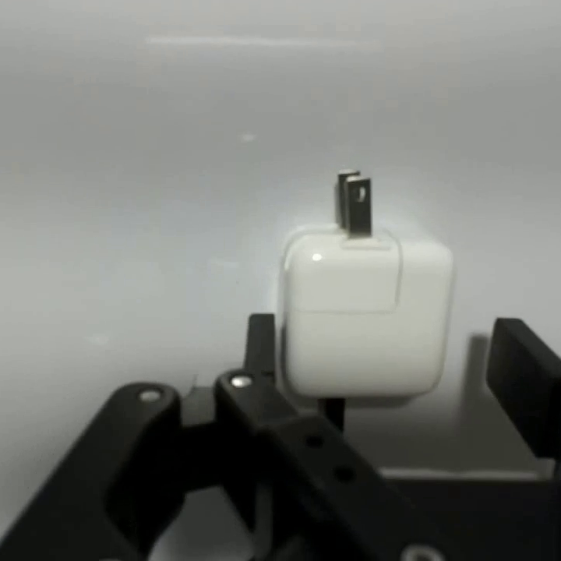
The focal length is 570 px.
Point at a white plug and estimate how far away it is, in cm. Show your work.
Position in the image: (367, 279)
Endpoints: (367, 178), (367, 396)
Span in the image = 396 - 178 = 218 px
Physical span: about 6.4 cm
Distance = focal length * physical span / span in the image = 570 * 6.4 / 218 = 16.7 cm
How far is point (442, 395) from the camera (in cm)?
19.7
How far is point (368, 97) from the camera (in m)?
0.17
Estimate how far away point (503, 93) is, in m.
0.17
